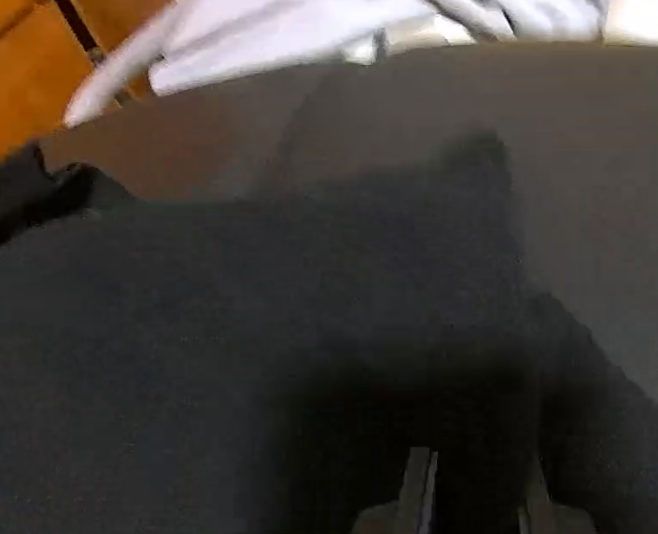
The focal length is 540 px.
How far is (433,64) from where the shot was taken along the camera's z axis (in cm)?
29.1

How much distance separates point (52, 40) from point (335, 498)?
4.449 ft

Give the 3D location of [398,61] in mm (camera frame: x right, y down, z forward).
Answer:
(37, -126, 310)

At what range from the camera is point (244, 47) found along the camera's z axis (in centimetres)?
63.9

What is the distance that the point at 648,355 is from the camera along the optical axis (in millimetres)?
131

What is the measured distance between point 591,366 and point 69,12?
142.4 centimetres

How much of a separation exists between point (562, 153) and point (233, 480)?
0.172 m

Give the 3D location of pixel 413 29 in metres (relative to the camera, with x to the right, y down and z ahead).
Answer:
(0.082, -0.275, 0.569)

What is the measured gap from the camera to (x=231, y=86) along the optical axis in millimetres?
389

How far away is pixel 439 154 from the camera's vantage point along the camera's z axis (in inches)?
8.99

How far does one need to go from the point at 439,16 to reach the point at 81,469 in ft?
1.875

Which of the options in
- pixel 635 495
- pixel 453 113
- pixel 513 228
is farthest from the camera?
pixel 453 113

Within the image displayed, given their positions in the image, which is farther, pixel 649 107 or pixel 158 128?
pixel 158 128

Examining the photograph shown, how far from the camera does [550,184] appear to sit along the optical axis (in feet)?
0.626

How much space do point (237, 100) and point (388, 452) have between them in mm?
290

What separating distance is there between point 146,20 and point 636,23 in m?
1.316

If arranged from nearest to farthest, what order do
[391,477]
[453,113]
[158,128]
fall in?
1. [391,477]
2. [453,113]
3. [158,128]

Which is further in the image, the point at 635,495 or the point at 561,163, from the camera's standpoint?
the point at 561,163

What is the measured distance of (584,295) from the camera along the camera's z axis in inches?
6.01

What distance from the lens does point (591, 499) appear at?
0.108 meters

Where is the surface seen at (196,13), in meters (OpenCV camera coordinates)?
(-0.228, -0.395, 0.764)

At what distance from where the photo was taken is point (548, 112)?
8.71 inches

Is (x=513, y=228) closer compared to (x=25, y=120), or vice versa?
(x=513, y=228)
